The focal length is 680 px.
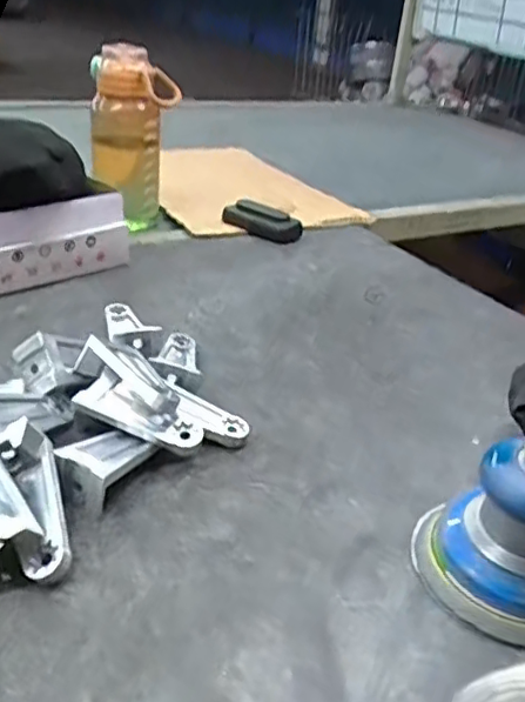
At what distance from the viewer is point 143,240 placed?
2.825 feet

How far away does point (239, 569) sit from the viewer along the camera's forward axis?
1.351 feet

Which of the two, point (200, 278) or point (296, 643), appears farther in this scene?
point (200, 278)

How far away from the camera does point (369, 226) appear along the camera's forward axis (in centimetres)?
99.9

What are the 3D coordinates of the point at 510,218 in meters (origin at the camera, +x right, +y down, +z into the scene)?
(0.482, -0.258, 1.313)

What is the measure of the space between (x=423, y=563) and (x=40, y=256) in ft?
1.595

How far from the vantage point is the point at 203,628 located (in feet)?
1.220

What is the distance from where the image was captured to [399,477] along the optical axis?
50.2cm

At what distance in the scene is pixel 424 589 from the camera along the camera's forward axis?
40.5cm

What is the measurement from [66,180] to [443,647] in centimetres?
54.6

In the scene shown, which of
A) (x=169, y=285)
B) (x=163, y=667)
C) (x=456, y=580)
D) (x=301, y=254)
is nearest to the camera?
(x=163, y=667)

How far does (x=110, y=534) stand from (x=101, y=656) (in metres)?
0.088

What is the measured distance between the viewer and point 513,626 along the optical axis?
378 millimetres

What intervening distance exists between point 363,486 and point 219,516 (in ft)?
0.356

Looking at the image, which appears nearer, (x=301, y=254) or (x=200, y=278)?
(x=200, y=278)

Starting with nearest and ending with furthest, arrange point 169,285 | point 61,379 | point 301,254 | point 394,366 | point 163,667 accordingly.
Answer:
1. point 163,667
2. point 61,379
3. point 394,366
4. point 169,285
5. point 301,254

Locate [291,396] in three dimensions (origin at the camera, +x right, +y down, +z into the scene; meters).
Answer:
(0.025, 0.039, 0.578)

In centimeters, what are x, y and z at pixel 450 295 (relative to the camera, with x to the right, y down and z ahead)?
(21.9, -6.4, 78.7)

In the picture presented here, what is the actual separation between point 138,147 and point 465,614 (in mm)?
708

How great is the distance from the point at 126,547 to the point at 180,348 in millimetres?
232

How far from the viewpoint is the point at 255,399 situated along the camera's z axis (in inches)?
22.48

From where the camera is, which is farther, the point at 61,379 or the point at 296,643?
the point at 61,379

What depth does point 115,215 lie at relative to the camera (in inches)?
29.34
